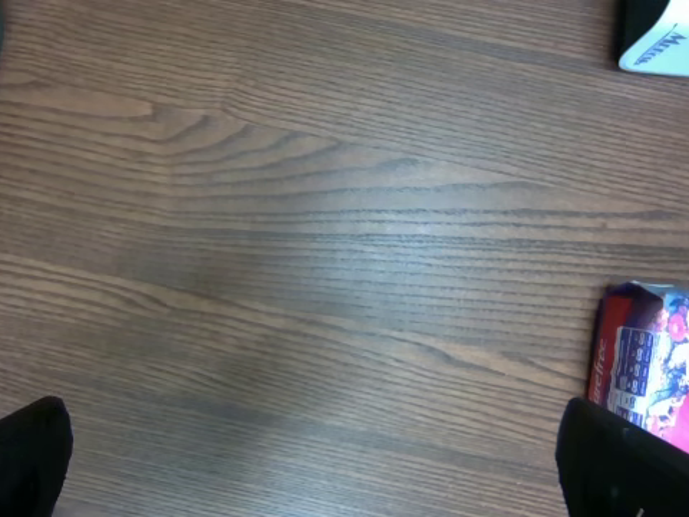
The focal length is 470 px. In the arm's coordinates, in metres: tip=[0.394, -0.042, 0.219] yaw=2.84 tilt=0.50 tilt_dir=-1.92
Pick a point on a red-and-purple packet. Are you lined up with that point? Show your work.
Red-and-purple packet: at (679, 338)
Going straight down, the gripper lands at: (294, 322)
Error right in the picture ≈ 0.220 m
Error up in the picture ≈ -0.002 m
Picture right, in the arm's axes = (cos(yaw), sin(yaw)) = (cos(2.84), sin(2.84)) = (-0.955, 0.297)
Picture up, in the arm's axes = (-sin(yaw), cos(yaw)) = (-0.297, -0.955)
Move = error right × picture right + error up × picture up = 0.220 × (-0.955, 0.297) + (-0.002) × (-0.297, -0.955) = (-0.210, 0.067) m
Target = tip + move = (0.394, -0.042) + (-0.210, 0.067) = (0.184, 0.025) m
Length of the move = √((-0.210)² + 0.067²) = 0.220 m
Lined up (within 0.02 m)? 0.220 ≥ 0.02, so no
